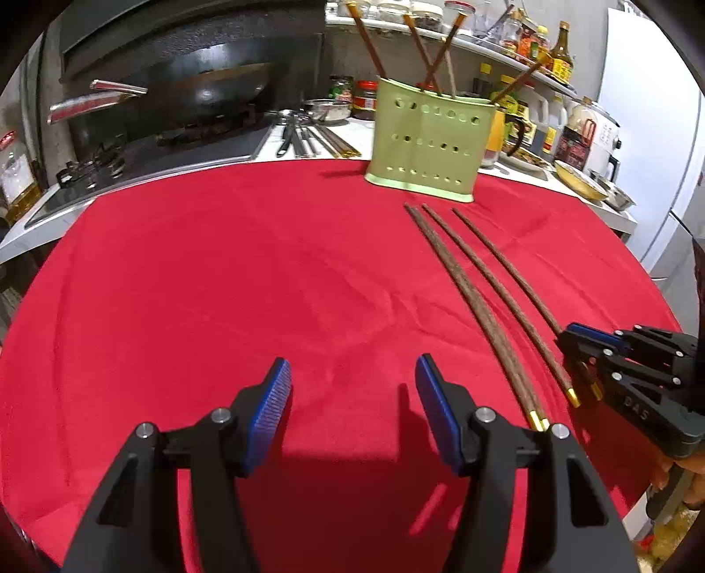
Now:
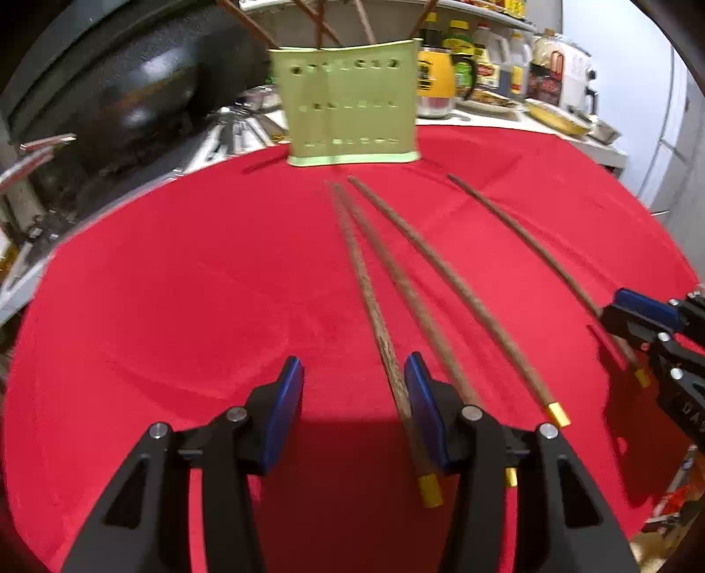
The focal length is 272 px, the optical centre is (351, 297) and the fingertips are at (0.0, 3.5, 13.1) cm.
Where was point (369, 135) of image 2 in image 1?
[441, 173]
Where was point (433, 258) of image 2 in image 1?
[491, 280]
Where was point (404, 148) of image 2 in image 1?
[464, 190]
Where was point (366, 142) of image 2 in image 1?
[436, 178]
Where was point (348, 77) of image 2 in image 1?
[438, 121]
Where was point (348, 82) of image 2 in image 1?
[437, 125]
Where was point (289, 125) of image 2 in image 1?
[375, 147]
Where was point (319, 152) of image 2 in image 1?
[396, 176]
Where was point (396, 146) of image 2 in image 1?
[458, 188]
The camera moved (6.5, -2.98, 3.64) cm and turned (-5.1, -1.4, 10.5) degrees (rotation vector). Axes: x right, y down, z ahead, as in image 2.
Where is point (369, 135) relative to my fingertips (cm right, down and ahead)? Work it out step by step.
Match in image 1: (441, 173)
Lens distortion: too large to triangulate
Estimated depth ~ 23.5 cm
Right of the camera ~ 1.8 cm
Down from the camera ~ -16.0 cm
Offset = (right, down, depth) - fingertips = (1.8, -16.0, 23.5) - (0.0, 3.5, 13.1) = (1.8, -19.5, 10.4) cm
Would closing now pinch that exact spot? no
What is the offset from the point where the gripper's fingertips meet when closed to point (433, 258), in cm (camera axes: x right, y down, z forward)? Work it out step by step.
Match in image 1: (491, 280)
Lens distortion: too large to triangulate
Estimated depth ~ 16.6 cm
Right of the camera ~ 5.2 cm
Down from the camera ~ -2.4 cm
Offset = (right, down, depth) - fingertips = (5.2, -2.4, 16.6) - (0.0, 3.5, 13.1) = (5.2, -5.9, 3.5) cm
Would closing now pinch that exact spot? no
